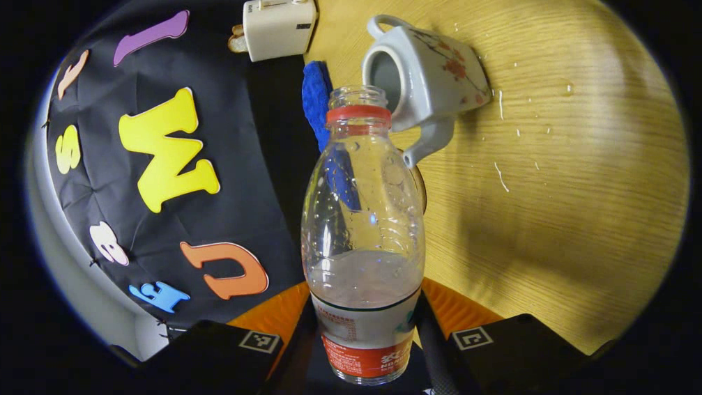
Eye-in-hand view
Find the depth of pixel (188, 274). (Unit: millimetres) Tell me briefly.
The distance from the camera to pixel (188, 274) is 602 millimetres.
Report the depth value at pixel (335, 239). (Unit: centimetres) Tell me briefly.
The camera is separated from pixel (335, 239) by 8.4 centimetres.
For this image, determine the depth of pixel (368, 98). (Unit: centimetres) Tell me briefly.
The z-distance from the camera to pixel (368, 98) is 8.5 centimetres.
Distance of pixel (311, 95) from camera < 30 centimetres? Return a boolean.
false
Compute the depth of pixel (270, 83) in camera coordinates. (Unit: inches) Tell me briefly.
The range from the camera to pixel (270, 83) is 19.3 inches.
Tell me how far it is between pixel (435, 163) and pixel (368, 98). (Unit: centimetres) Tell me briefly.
The distance from pixel (435, 163) to pixel (368, 98) is 14.4 centimetres.
